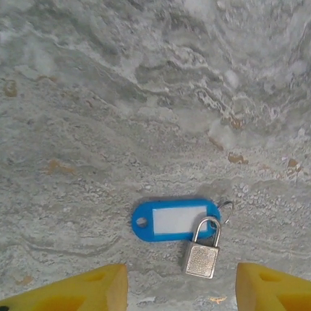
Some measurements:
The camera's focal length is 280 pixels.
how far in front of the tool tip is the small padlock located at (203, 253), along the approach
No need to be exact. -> 5 centimeters or so.
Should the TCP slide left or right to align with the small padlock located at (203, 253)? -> From what I can see, right.
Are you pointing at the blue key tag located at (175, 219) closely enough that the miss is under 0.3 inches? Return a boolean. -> false
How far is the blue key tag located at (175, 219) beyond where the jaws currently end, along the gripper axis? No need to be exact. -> 6 centimeters more.
